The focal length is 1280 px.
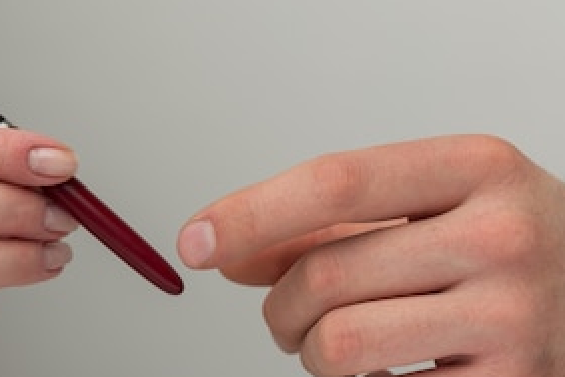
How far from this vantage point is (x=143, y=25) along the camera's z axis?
137cm

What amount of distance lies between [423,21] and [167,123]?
0.94 ft

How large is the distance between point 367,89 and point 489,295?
656 millimetres

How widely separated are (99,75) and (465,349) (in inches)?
30.0

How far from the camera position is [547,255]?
0.72 m

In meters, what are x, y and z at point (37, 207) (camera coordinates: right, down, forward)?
(-0.13, 0.01, 0.67)

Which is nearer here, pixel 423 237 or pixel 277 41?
pixel 423 237

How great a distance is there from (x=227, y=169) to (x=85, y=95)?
175 millimetres

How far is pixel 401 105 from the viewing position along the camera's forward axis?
1341 millimetres

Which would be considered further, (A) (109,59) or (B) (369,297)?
(A) (109,59)

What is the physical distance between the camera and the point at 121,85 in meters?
1.38

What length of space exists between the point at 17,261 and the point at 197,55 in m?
0.71

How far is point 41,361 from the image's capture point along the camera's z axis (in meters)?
1.43

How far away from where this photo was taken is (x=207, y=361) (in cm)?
139

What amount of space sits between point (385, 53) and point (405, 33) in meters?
0.03

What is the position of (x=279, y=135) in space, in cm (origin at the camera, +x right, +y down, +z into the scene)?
(0, -6, 136)

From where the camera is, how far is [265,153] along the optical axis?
1364 millimetres

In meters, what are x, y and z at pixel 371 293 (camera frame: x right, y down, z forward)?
(0.05, 0.06, 0.71)

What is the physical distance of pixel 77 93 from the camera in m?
1.38

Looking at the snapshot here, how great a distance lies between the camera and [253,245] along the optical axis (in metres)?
0.69

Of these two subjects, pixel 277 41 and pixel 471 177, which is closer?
pixel 471 177
